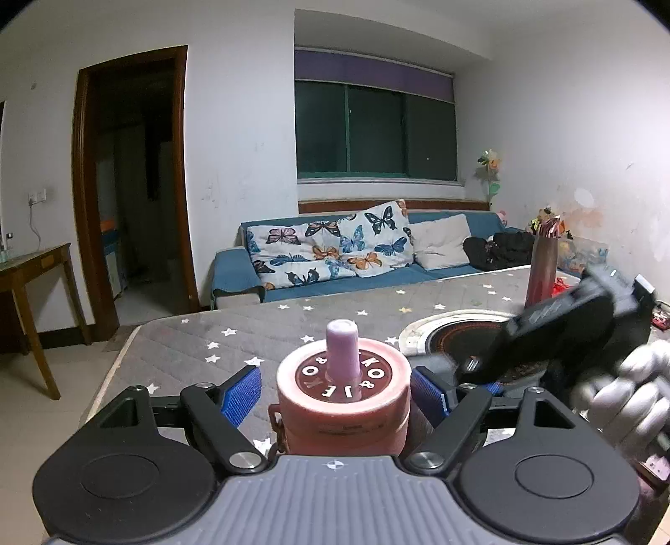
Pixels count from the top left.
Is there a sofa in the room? Yes, there is a sofa against the back wall.
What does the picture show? A gripper reaches toward a pink container with a dark red numbered top on a star-patterned grey cloth, with a blue sofa and a window behind.
what is distance of the point at (182, 366) to the camera
Answer in a sentence. By my estimate, the point at (182, 366) is 41 cm from the camera.
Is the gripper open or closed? Open, around the pink container.
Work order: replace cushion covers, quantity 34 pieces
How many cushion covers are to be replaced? 34 pieces
i need the depth for the point at (336, 58)
Answer in a sentence. The point at (336, 58) has a depth from the camera of 233 cm.
Say how far the tall pinkish bottle @ (542, 268) is from the point at (501, 58). Answer in a sentence. A straight line from the tall pinkish bottle @ (542, 268) to the point at (501, 58) would be 291 cm long.
How much extra depth does the point at (150, 314) have over the tall pinkish bottle @ (542, 268)? Answer in a sentence. Seen from the camera, the point at (150, 314) lies further off than the tall pinkish bottle @ (542, 268) by about 176 cm.
